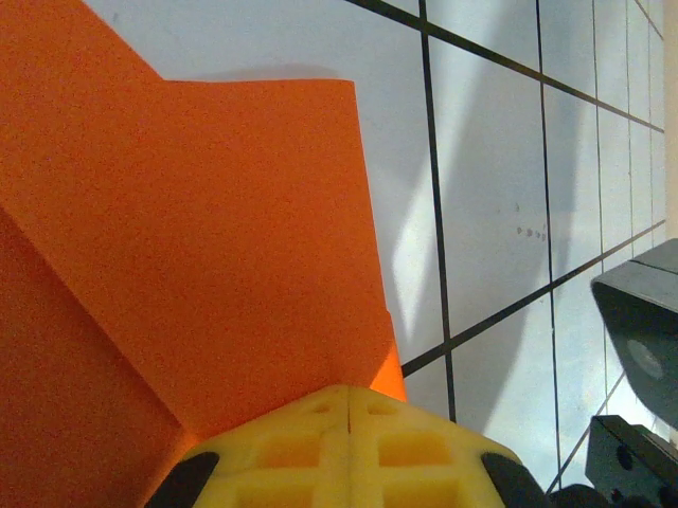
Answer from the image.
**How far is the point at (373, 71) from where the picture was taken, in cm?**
About 10.9 cm from the camera.

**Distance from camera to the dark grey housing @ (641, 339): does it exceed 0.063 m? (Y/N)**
Y

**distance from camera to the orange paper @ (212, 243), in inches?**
It's about 3.0 in away.

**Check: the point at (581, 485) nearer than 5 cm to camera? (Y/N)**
N

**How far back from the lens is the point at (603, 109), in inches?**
Close to 10.9 in.

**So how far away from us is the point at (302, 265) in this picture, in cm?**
Somewhere near 8.9 cm.

